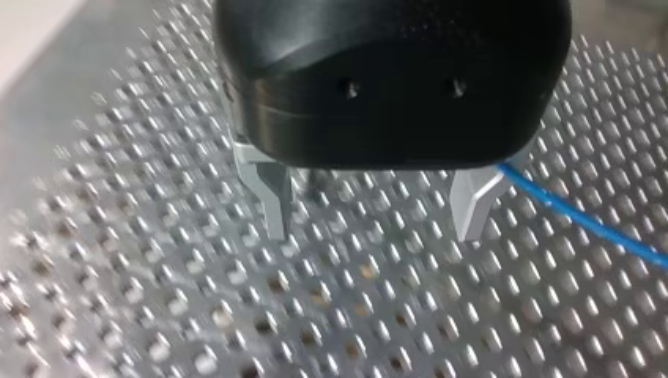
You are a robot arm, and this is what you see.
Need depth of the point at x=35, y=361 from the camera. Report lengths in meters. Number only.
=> 0.190
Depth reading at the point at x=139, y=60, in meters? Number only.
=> 0.288
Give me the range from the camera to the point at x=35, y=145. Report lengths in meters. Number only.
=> 0.245
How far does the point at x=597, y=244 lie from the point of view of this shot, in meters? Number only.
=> 0.259
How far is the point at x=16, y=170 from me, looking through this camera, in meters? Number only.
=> 0.236
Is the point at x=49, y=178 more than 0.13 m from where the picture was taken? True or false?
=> true
